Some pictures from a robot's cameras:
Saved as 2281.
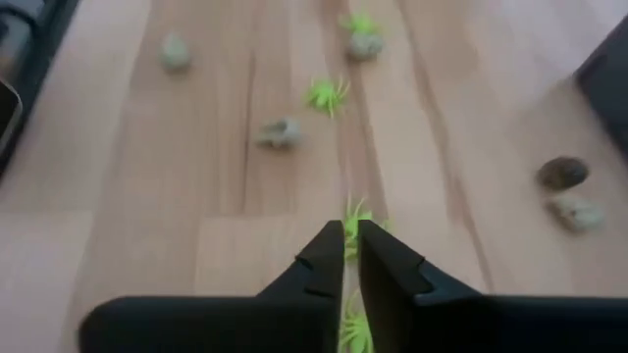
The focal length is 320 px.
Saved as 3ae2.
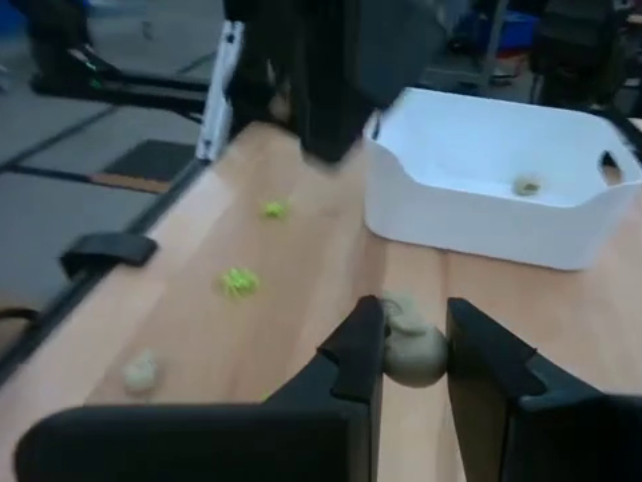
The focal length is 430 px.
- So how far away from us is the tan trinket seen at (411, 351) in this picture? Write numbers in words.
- Nine centimetres.
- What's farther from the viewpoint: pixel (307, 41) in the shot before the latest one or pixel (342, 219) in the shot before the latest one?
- Pixel (307, 41) in the shot before the latest one.
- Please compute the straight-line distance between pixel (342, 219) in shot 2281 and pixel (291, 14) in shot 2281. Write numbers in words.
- Sixteen centimetres.
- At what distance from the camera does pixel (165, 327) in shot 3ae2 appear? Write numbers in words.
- Twenty-seven centimetres.
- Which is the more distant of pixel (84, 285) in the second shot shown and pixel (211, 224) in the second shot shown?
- Pixel (211, 224) in the second shot shown.
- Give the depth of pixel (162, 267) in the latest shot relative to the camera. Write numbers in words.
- Thirty-two centimetres.
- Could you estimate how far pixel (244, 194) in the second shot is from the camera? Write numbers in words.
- Forty centimetres.
